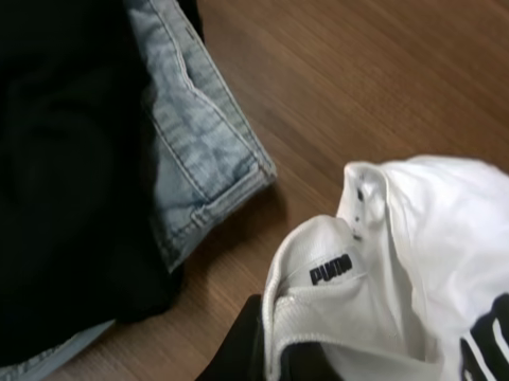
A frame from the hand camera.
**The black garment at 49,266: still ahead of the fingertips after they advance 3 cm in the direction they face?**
yes

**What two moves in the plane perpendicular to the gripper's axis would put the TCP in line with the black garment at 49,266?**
10.0 cm left; 2.5 cm down

